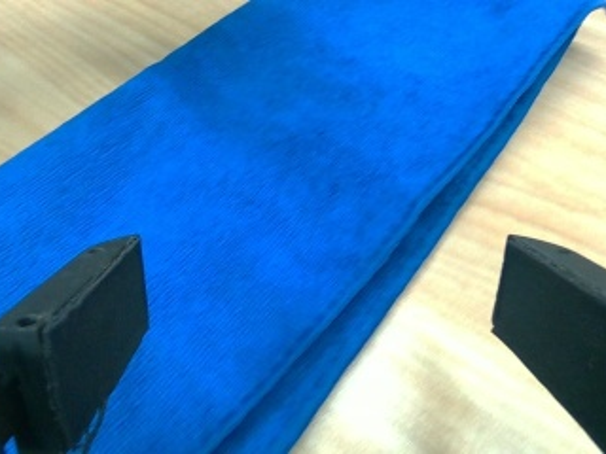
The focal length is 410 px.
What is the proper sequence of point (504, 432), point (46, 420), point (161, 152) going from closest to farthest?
point (46, 420) < point (504, 432) < point (161, 152)

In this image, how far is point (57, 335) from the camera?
0.197 feet

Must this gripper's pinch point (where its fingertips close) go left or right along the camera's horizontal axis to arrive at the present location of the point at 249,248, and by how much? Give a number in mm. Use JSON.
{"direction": "left", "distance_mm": 23}

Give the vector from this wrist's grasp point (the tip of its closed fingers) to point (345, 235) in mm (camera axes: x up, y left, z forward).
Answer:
(3, -11, 31)

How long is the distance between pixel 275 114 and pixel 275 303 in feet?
0.28

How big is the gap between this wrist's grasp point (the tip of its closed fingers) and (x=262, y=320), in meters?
0.03

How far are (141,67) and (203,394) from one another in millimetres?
171

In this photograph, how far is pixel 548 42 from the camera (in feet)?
0.60

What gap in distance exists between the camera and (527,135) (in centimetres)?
17.6

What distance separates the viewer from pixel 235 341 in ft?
0.41

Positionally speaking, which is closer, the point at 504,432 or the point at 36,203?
the point at 504,432

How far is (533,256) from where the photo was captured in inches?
3.23

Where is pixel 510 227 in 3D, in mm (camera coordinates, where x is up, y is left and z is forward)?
(0, -75, 153)

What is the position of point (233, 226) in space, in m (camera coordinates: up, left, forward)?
(0.000, 0.025, 0.147)

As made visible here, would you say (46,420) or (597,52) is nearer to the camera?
(46,420)

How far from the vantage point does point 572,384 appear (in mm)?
74

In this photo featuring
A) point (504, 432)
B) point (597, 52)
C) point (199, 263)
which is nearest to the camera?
point (504, 432)

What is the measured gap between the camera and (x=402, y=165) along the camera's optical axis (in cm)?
15.8

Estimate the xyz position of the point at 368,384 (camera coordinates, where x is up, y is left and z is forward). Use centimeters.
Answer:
(-4.8, -2.0, 12.5)

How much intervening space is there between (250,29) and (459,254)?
0.474 feet

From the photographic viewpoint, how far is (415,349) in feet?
0.43

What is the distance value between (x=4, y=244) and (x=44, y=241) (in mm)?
13

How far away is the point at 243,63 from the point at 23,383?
0.17m

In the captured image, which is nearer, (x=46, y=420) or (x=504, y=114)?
(x=46, y=420)

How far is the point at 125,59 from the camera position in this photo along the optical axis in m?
0.21

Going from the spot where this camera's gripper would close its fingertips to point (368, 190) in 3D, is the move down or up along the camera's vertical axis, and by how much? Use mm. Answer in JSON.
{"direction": "up", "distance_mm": 20}

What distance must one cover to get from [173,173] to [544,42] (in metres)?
0.17
